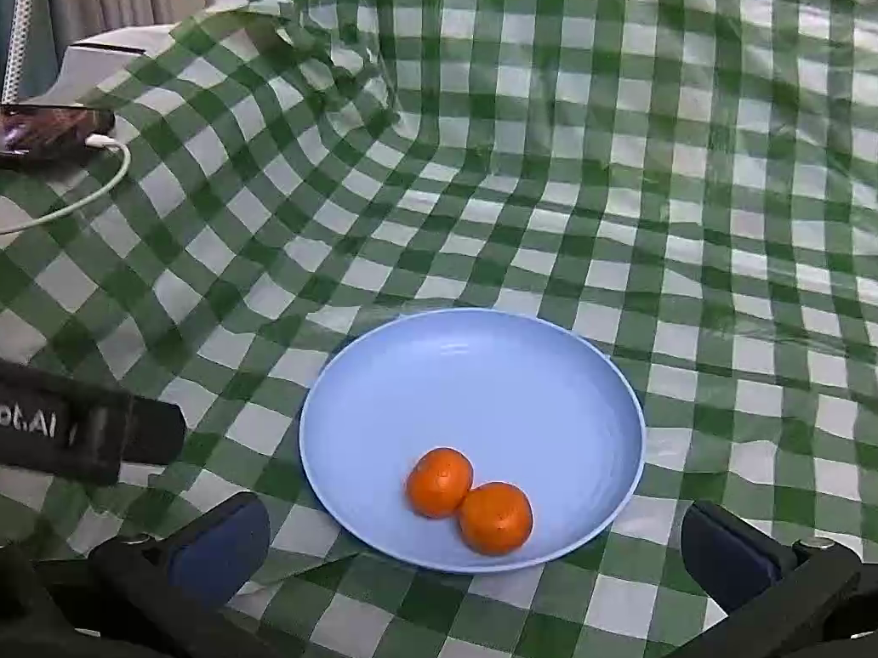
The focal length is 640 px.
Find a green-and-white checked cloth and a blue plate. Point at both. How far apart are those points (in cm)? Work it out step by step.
Green-and-white checked cloth: pixel (744, 95), depth ≈ 55.6 cm
Blue plate: pixel (540, 414), depth ≈ 39.5 cm
Gap in the image plane ≈ 37.0 cm
Depth gap = 55.6 - 39.5 = 16.1 cm
Distance = √(gap in the image plane² + depth gap²) = √(37.0² + 16.1²) = 40.4 cm
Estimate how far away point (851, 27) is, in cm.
49.9
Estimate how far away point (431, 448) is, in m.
0.374
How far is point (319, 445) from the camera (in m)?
0.360
